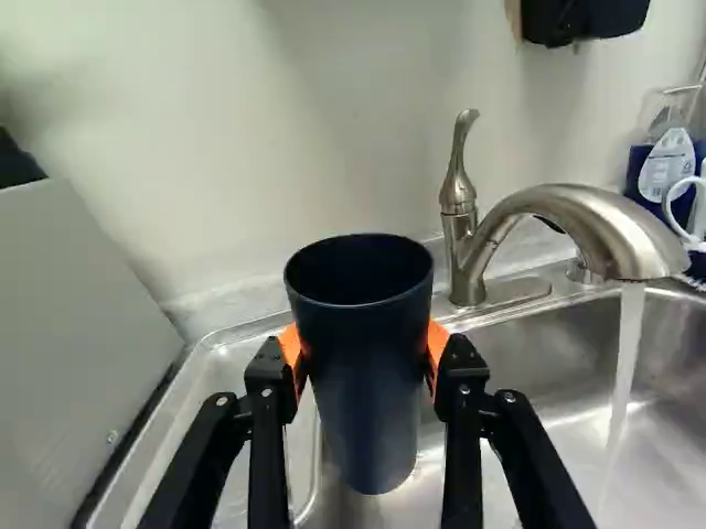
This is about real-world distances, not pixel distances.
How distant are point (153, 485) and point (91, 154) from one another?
451 millimetres

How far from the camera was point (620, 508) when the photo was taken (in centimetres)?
31.7

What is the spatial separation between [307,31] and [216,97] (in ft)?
0.486

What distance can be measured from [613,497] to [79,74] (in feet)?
2.939

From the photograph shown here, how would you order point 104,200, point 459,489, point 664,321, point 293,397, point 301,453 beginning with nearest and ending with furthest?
point 459,489 → point 293,397 → point 301,453 → point 664,321 → point 104,200

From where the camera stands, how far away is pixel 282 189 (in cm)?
41.9

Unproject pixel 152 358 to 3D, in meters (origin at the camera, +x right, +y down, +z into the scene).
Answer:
(-0.310, 0.123, 0.384)

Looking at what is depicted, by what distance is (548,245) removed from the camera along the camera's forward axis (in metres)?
0.472

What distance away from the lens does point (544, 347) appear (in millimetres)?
404

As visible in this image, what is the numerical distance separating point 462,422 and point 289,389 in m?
0.081

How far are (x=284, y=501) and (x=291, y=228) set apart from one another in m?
0.408

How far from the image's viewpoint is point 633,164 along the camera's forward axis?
1.321ft

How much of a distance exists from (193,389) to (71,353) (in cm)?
16.2

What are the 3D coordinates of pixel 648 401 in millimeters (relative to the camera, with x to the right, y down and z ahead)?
(461, 205, 413)

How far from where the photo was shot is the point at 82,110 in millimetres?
346

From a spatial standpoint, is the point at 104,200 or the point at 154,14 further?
the point at 104,200

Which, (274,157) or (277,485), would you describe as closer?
(277,485)

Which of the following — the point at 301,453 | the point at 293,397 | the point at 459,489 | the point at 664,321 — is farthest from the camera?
the point at 664,321

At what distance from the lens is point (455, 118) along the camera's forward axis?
15.49 inches

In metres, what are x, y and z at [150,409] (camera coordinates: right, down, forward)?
(-0.297, 0.188, 0.363)

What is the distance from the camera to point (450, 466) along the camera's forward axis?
0.303 feet

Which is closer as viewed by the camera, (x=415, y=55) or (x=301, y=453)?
(x=301, y=453)

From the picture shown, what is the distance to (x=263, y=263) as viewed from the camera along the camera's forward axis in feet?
1.553
